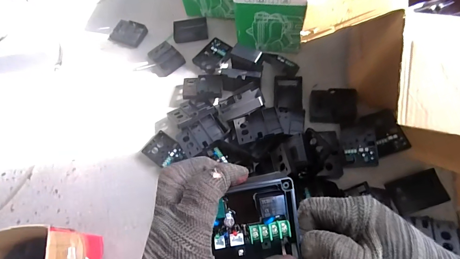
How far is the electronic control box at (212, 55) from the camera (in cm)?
93.9
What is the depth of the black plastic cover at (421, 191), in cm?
71.0
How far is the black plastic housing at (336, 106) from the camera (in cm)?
79.2
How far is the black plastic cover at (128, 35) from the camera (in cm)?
101.2
